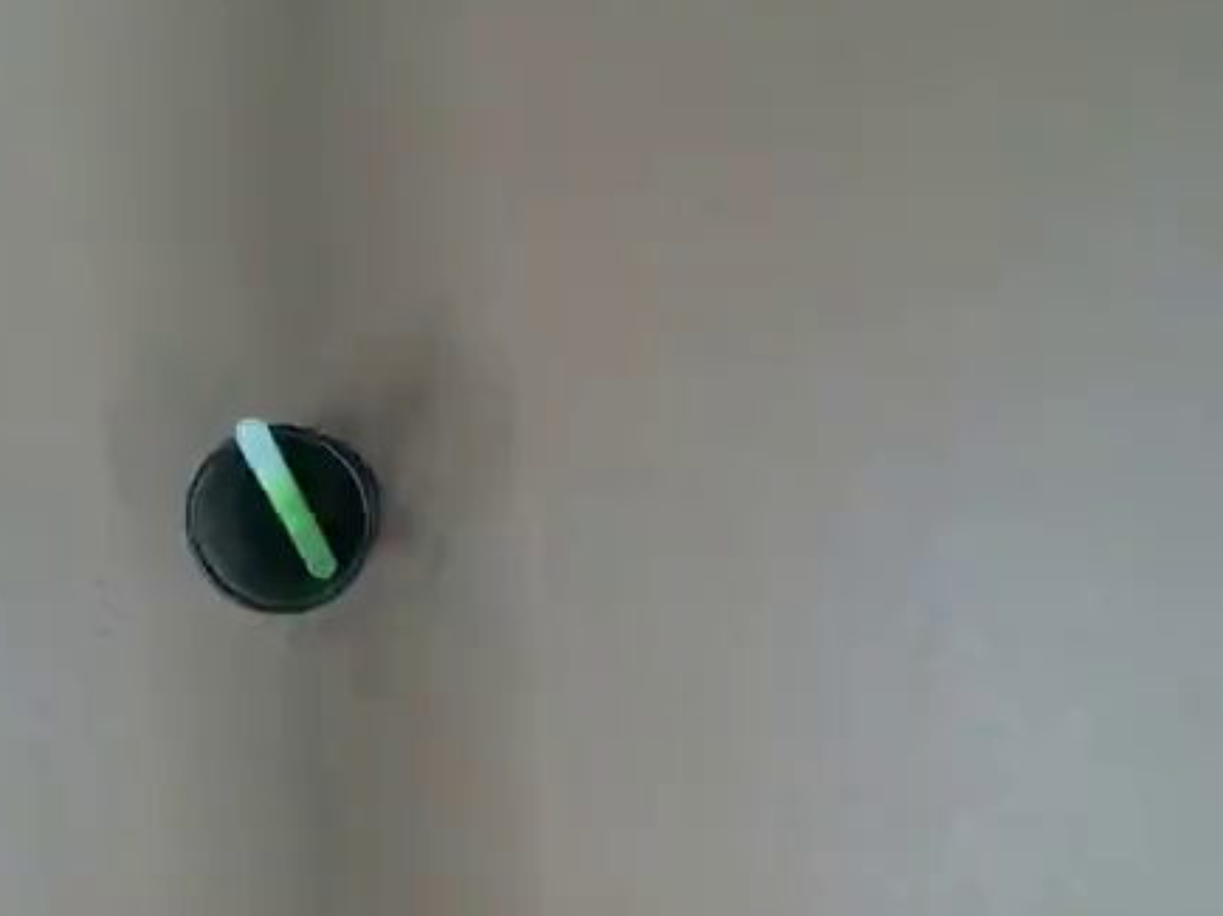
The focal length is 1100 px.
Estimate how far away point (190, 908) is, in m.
0.637
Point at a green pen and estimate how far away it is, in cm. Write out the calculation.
Pixel: (260, 446)
Edge pixels: (245, 422), (327, 579)
Span in pixels = sqrt((327 - 245)^2 + (579 - 422)^2) = 177 px
Actual span: about 8.2 cm
Distance = focal length * actual span / span in pixels = 1100 * 8.2 / 177 = 51.0 cm
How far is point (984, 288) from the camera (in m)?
0.584
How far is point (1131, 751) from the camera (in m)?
0.607
